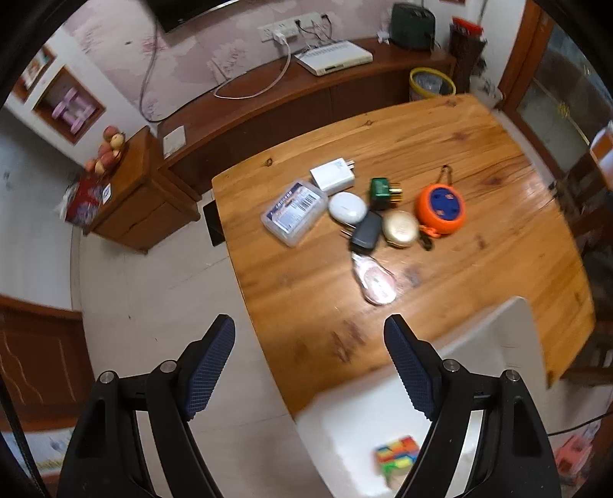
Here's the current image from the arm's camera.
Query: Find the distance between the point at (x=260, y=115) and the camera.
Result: 88.5 centimeters
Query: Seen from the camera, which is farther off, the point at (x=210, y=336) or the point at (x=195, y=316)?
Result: the point at (x=195, y=316)
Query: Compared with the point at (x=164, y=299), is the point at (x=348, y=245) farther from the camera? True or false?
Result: false
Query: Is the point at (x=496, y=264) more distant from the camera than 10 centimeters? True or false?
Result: true
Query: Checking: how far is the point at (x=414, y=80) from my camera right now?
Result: 86.2 centimeters
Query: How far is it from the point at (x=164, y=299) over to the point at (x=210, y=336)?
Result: 124.3 centimeters
